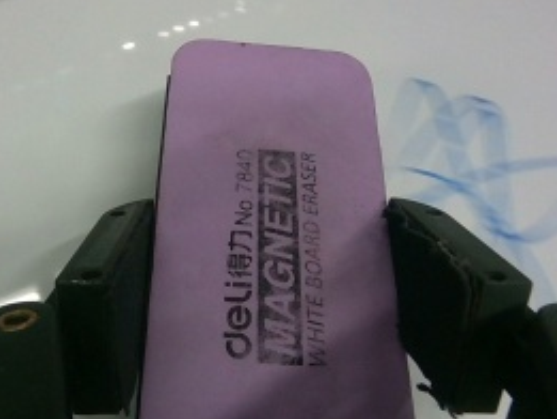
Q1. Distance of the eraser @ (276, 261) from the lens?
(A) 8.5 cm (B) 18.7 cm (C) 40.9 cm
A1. A

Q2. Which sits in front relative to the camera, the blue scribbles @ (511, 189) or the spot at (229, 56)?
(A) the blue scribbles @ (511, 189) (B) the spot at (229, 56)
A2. B

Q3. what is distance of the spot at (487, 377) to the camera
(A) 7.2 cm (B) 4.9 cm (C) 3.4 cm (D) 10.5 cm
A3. A

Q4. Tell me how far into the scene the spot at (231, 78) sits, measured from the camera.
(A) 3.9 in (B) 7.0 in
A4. A

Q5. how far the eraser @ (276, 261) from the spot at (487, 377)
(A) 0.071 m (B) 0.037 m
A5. B

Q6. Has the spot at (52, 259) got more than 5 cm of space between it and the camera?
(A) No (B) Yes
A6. B

